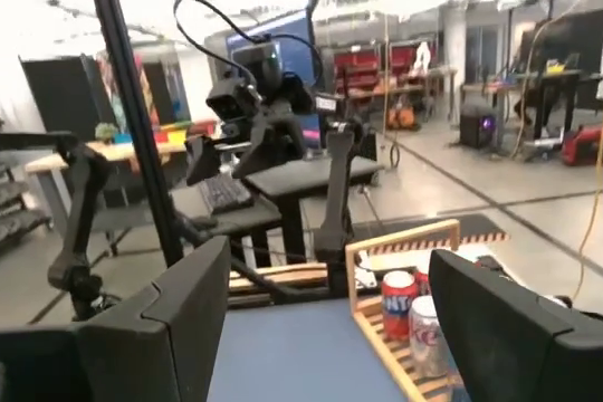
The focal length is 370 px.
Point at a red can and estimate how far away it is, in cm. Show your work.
Pixel: (400, 290)
Edges: (399, 271), (399, 338)
Apparent size = 338 - 271 = 67 px
Physical size ~ 12.4 cm
Distance from the camera = focal length * physical size / apparent size = 370 * 12.4 / 67 = 68.5 cm
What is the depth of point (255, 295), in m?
0.878
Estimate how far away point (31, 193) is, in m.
4.440
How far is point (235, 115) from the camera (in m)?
0.503
